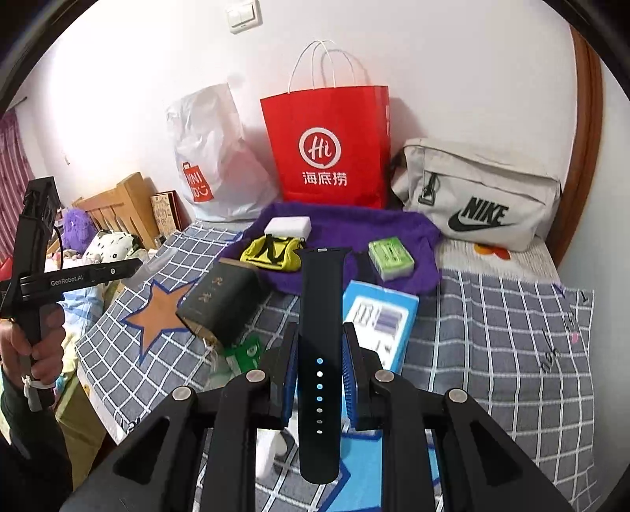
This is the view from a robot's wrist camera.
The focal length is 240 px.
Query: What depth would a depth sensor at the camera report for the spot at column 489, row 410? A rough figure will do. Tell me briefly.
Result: I'd estimate 19 centimetres.
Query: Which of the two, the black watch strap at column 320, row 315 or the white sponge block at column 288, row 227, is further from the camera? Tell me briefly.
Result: I'd go with the white sponge block.
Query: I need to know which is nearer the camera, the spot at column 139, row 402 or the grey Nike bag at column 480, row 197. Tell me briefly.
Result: The spot at column 139, row 402 is in front.
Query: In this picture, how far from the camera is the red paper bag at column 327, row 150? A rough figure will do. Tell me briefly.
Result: About 42 centimetres from the camera.
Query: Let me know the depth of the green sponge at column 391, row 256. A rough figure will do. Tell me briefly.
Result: That's 37 centimetres.
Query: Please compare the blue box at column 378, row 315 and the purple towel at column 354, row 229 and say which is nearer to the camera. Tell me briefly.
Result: The blue box sits closer.
